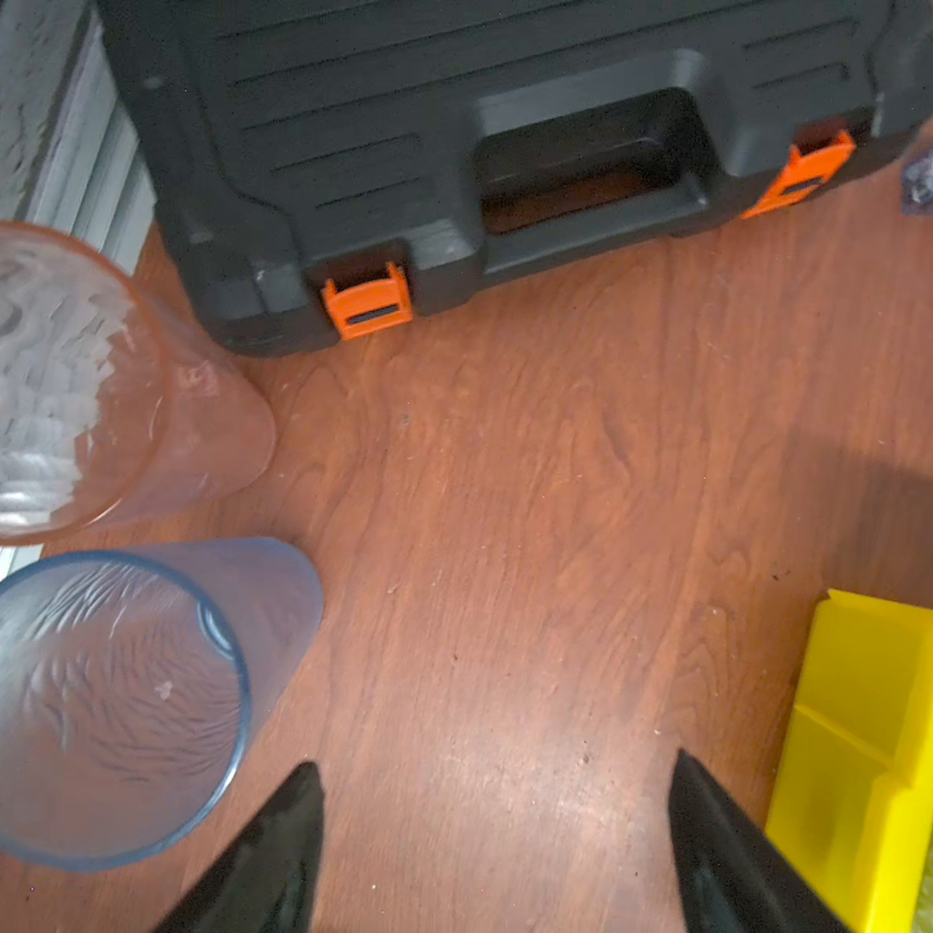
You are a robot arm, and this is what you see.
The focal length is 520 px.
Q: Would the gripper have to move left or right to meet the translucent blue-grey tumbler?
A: left
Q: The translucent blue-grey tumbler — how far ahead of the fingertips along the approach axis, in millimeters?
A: about 56 millimetres
